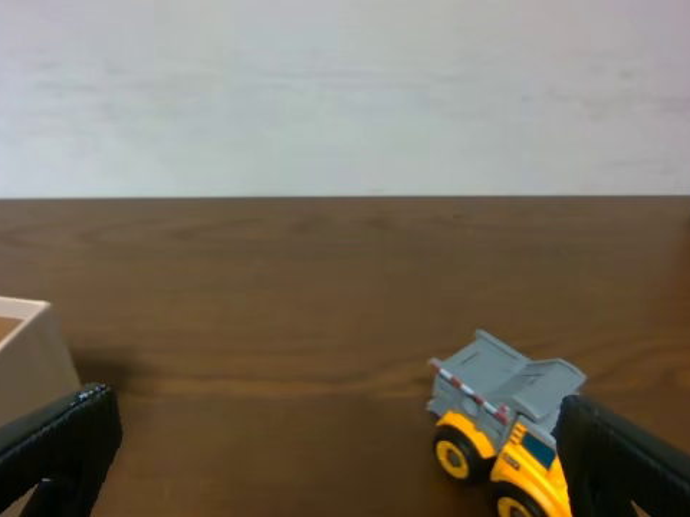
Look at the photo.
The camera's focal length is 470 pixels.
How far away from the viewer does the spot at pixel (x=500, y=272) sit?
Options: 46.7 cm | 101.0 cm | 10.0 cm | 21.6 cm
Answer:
46.7 cm
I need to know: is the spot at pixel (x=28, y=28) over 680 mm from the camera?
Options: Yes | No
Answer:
No
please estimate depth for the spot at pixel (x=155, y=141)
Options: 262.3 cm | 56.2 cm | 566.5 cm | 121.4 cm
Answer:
56.2 cm
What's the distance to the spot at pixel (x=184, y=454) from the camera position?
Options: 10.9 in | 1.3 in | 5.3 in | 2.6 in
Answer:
10.9 in
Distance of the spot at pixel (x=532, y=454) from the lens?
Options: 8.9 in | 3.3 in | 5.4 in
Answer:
8.9 in
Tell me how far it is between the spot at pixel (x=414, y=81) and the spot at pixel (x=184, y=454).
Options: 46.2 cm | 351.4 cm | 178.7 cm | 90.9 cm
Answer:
46.2 cm
